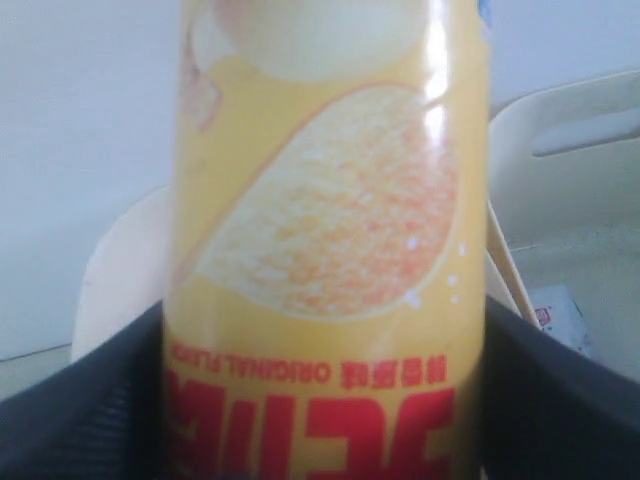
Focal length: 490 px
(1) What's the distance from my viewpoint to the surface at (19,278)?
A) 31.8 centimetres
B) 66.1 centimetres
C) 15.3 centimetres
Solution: A
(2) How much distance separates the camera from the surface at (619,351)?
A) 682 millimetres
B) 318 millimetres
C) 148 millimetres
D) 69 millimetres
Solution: B
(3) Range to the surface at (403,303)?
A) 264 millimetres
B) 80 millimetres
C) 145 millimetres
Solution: B
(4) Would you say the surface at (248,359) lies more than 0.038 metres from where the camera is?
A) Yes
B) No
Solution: A
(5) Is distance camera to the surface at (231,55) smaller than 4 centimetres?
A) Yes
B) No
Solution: B
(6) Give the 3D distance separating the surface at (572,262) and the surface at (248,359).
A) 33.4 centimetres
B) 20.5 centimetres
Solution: A
